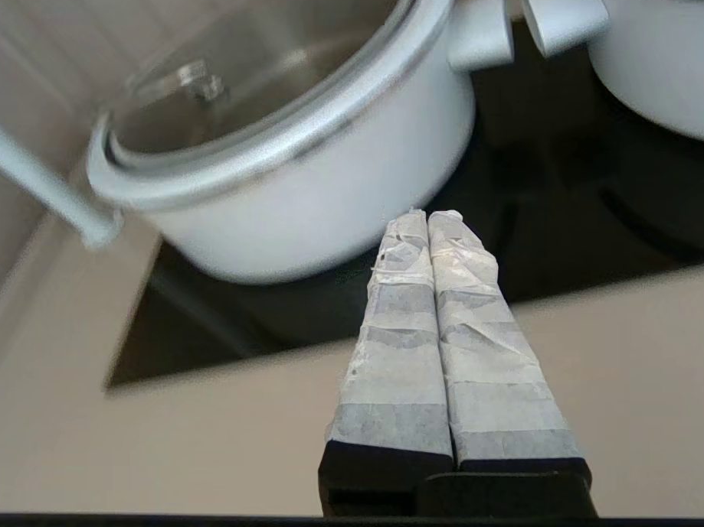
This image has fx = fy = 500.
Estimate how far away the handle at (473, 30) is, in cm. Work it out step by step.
Physical span ≈ 4.5 cm
Edges: (448, 35), (510, 23)
Apparent span = √((510 - 448)² + (35 - 23)²) = 63 px
Distance from the camera = focal length × physical span / apparent span = 500 × 4.5 / 63 = 35.7 cm
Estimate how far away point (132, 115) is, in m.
0.45
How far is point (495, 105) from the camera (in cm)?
43.0
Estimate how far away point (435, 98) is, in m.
0.36
